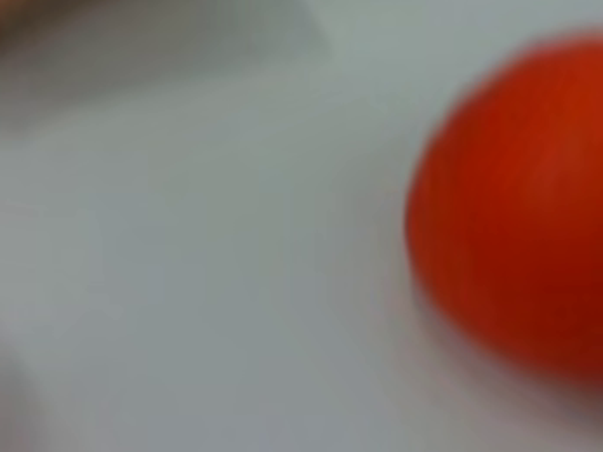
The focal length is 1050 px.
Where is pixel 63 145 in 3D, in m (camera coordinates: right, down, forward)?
(-0.072, -0.024, 0.314)

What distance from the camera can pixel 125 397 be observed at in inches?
10.45

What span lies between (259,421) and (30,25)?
161mm

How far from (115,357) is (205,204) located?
5.5 cm

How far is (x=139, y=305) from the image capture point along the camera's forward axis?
0.282 metres

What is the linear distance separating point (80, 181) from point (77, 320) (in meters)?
0.048

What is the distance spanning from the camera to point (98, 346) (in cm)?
27.3

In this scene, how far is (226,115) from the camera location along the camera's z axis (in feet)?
1.073

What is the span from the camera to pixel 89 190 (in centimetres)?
30.4

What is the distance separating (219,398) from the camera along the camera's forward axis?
26.8 centimetres

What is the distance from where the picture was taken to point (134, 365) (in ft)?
0.889

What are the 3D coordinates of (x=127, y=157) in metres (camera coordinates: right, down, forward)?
(-0.052, -0.021, 0.313)

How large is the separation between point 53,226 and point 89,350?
42 millimetres

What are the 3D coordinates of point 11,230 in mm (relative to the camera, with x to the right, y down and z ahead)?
(-81, 1, 293)

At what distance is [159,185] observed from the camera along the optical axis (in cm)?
30.8

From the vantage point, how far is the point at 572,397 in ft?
0.914
